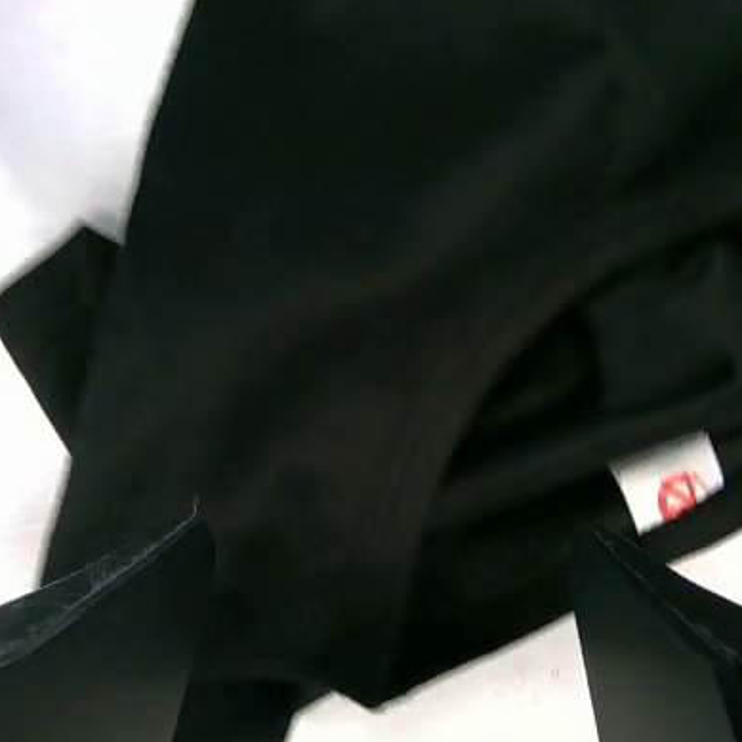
How far forward until the jaws are level with the small white label, in cm? Digits only.
3.8
For alignment with the small white label, what lateral step should the arm take, in cm? Digits only. Positive means right.
7.4
